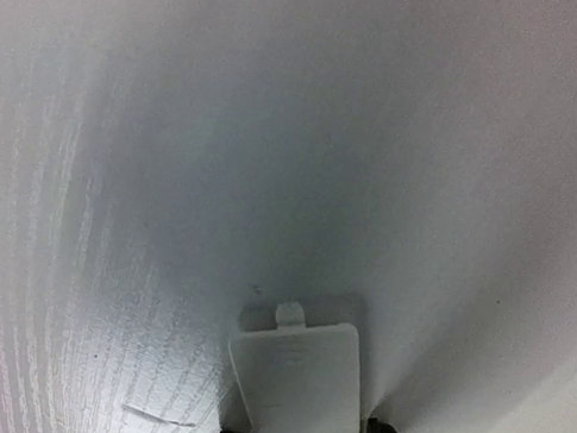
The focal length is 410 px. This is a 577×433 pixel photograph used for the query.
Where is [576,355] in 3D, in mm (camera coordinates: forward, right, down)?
(78, 70, 33)

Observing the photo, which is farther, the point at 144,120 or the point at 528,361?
the point at 528,361

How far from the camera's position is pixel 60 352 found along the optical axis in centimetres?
7.8

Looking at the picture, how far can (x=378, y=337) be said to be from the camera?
0.074 m

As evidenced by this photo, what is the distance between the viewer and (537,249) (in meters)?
0.065

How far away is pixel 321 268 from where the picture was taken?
6.7 centimetres

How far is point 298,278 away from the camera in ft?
0.222

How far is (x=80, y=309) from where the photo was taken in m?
0.072

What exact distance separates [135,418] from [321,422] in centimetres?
4.6

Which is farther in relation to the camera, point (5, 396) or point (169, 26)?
point (5, 396)

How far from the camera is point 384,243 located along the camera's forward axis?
0.064 m

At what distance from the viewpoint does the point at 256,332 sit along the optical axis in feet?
0.237

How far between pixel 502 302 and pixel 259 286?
46 mm

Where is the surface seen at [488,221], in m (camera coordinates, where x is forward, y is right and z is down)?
(0.062, 0.033, 0.001)

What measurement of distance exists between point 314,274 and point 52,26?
0.057m

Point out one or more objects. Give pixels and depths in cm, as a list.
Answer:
- flat white cover (296, 388): 7.6 cm

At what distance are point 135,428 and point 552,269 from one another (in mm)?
103
